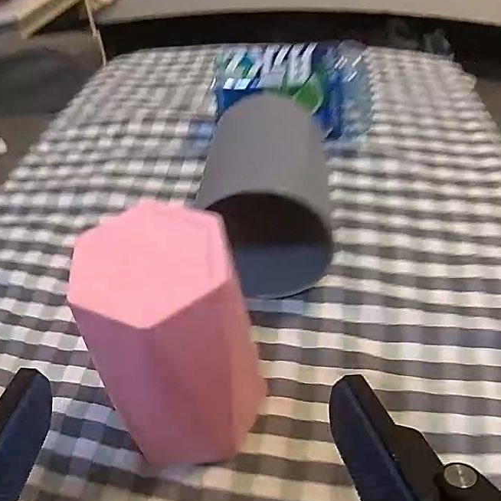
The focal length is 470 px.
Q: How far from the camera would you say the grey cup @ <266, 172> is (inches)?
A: 8.1 inches
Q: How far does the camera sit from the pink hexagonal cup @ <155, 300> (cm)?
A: 12.9 centimeters
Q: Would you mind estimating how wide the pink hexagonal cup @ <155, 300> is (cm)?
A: 5.1 centimeters
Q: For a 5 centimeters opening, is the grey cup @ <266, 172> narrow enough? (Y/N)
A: N
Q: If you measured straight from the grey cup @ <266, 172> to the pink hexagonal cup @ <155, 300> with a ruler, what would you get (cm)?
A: 10.1 centimeters
